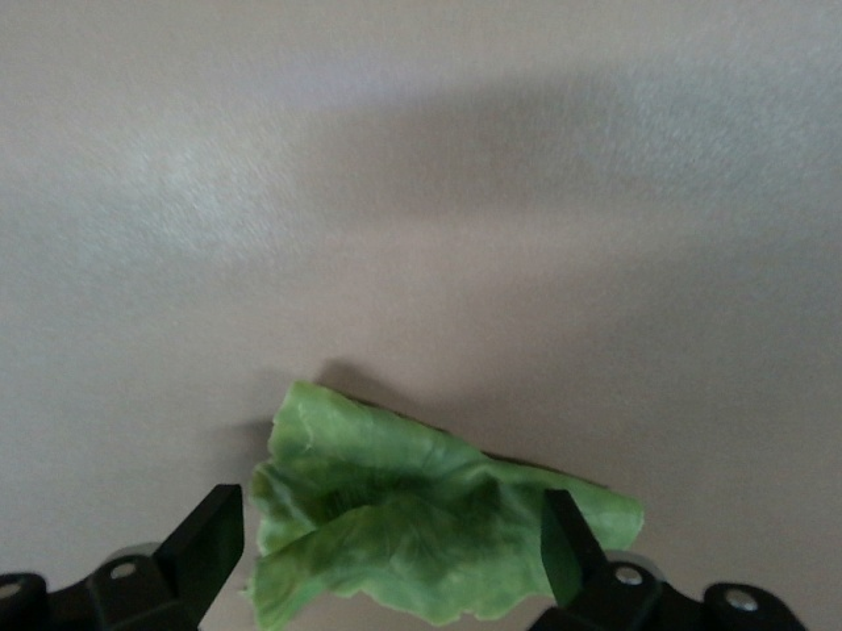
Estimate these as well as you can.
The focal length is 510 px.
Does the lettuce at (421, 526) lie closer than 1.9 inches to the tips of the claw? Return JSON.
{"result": true}
